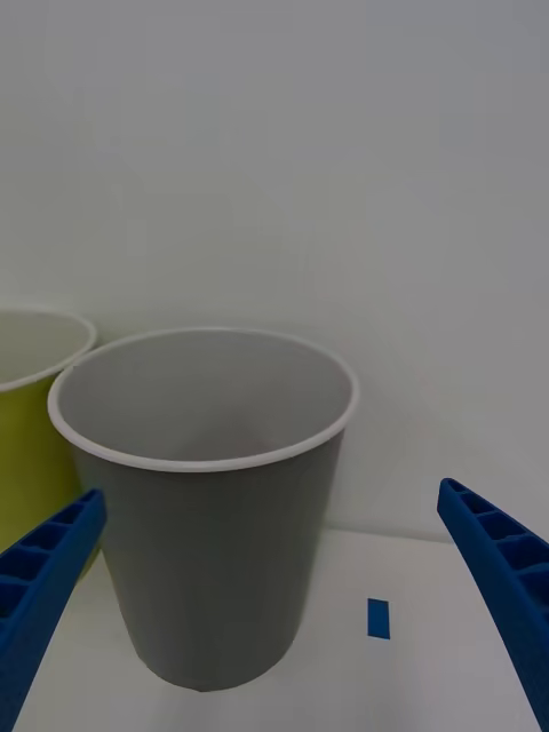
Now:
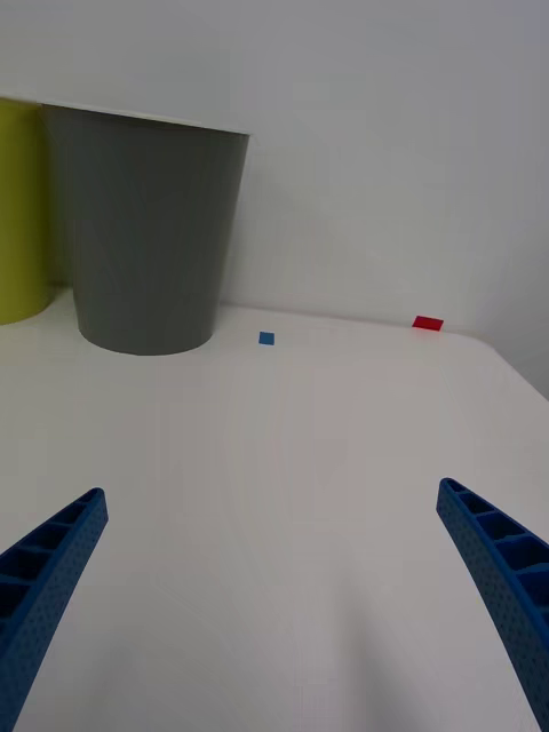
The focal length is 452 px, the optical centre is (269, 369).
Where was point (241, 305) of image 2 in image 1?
[340, 523]
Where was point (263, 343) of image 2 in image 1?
[373, 635]
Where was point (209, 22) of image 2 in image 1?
[291, 209]
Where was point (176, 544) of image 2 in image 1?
out of view
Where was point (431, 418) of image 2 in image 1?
out of view
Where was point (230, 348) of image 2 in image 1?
[328, 653]
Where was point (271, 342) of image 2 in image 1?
[384, 630]
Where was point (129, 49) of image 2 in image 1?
[189, 249]
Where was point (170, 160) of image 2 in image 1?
[233, 505]
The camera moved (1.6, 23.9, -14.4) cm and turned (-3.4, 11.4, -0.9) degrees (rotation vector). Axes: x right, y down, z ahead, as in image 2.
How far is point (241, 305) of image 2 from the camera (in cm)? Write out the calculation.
In image 1: (340, 523)
Lens distortion: small
Corrected for the turn = (340, 523) rotated by (3.4, -11.4, 0.9) degrees = (247, 492)
Disparity in y = 492 - 305 = 187 px
Pixels from centre = 492 - 369 = 123 px
Depth = (focal length * move down - pixels from centre * move ahead) / disparity = (452 * 23.9 - 123 * (-14.4)) / 187 = (10802.8 - (-1771.2)) / 187 = 12574 / 187 = 67.2 cm
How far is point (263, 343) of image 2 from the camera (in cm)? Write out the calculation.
In image 1: (373, 635)
Lens distortion: small
Corrected for the turn = (373, 635) rotated by (3.4, -11.4, 0.9) degrees = (276, 595)
Disparity in y = 595 - 343 = 252 px
Pixels from centre = 595 - 369 = 226 px
Depth = (focal length * move down - pixels from centre * move ahead) / disparity = (452 * 23.9 - 226 * (-14.4)) / 252 = (10802.8 - (-3254.4)) / 252 = 14057.2 / 252 = 55.8 cm
